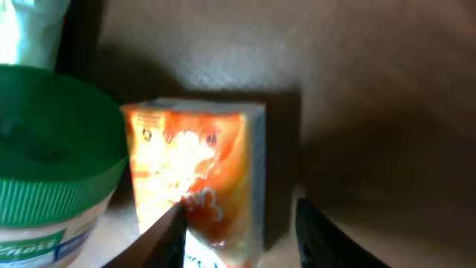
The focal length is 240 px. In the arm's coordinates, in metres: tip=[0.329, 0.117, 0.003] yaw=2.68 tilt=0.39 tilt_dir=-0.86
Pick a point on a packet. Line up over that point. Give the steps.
Packet: pixel (195, 138)
Where the gripper would land: (235, 221)
Error right in the picture ≈ -0.009 m
Error up in the picture ≈ 0.036 m
Picture right, in the arm's axes = (cos(yaw), sin(yaw)) = (cos(2.68), sin(2.68)) = (-0.895, 0.445)
Picture up, in the arm's axes = (-sin(yaw), cos(yaw)) = (-0.445, -0.895)
Move = error right * picture right + error up * picture up = -0.009 * (-0.895, 0.445) + 0.036 * (-0.445, -0.895) = (-0.008, -0.036) m
New position = tip + move = (0.329, 0.117) + (-0.008, -0.036) = (0.321, 0.081) m
Length of the move = sqrt((-0.008)^2 + (-0.036)^2) = 0.037 m
Lined up to begin with (within 0.02 m)? 0.037 >= 0.02, so no
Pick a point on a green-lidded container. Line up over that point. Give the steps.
Green-lidded container: pixel (63, 150)
Where the gripper would land: (235, 221)
Error right in the picture ≈ -0.055 m
Error up in the picture ≈ 0.030 m
Picture right, in the arm's axes = (cos(yaw), sin(yaw)) = (cos(2.68), sin(2.68)) = (-0.895, 0.445)
Picture up, in the arm's axes = (-sin(yaw), cos(yaw)) = (-0.445, -0.895)
Move = error right * picture right + error up * picture up = -0.055 * (-0.895, 0.445) + 0.030 * (-0.445, -0.895) = (0.036, -0.051) m
New position = tip + move = (0.329, 0.117) + (0.036, -0.051) = (0.365, 0.066) m
Length of the move = sqrt(0.036^2 + (-0.051)^2) = 0.062 m
Lined up to begin with (within 0.02 m)? 0.062 >= 0.02, so no
